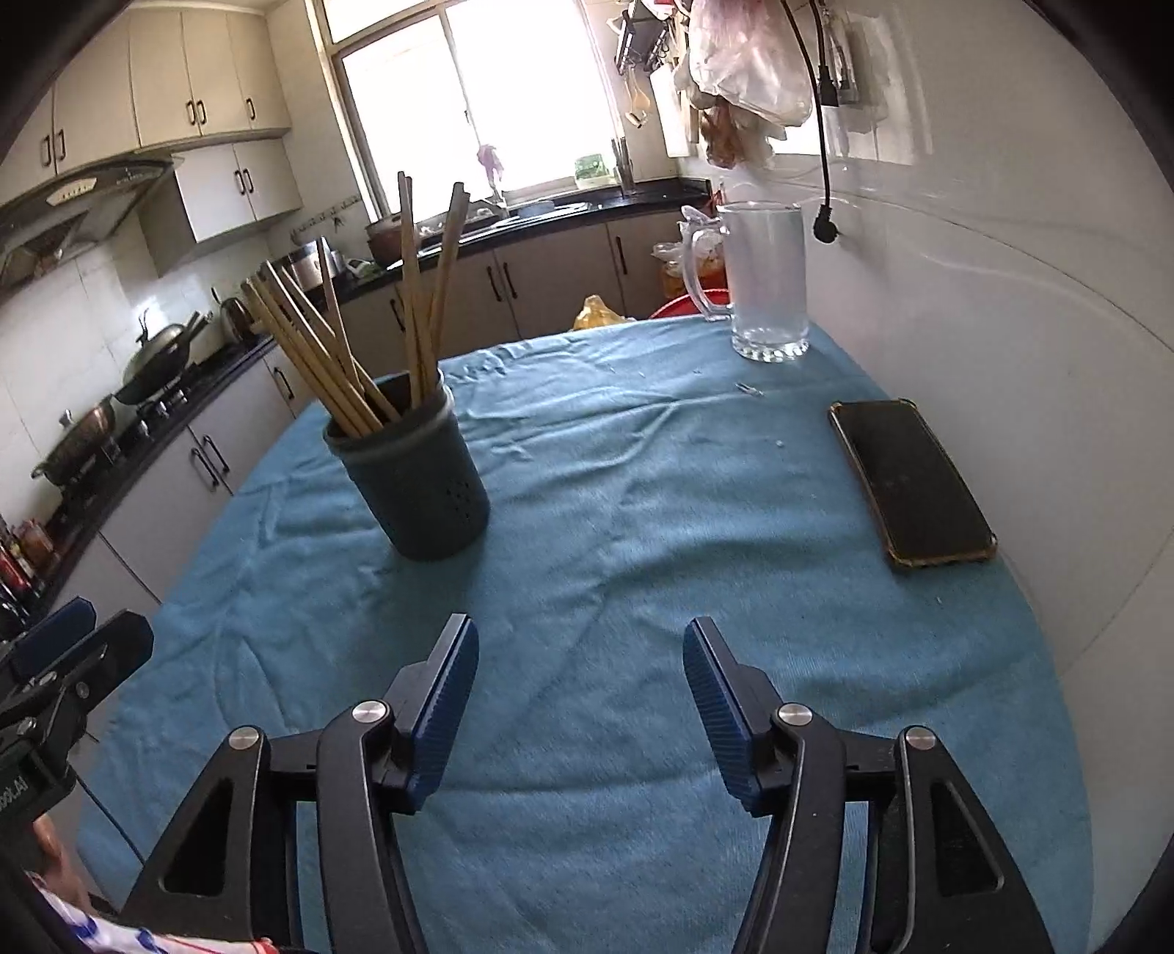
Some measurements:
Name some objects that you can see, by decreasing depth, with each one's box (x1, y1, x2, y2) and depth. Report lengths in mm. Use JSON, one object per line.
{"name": "yellow plastic bag", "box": [572, 295, 631, 331], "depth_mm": 795}
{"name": "black power plug", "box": [812, 204, 839, 244], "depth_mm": 471}
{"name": "clear glass mug", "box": [681, 201, 809, 362], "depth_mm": 324}
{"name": "blue tablecloth", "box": [91, 318, 1091, 954], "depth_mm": 299}
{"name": "wooden chopstick", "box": [262, 262, 383, 432], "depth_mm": 250}
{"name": "dark gray utensil holder", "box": [324, 374, 490, 561], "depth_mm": 244}
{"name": "wooden chopstick", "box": [398, 171, 438, 406], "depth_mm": 242}
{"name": "wooden chopstick", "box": [429, 182, 470, 354], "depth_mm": 222}
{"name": "wooden chopstick", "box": [242, 277, 364, 438], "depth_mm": 219}
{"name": "black smartphone", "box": [828, 399, 996, 568], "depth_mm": 210}

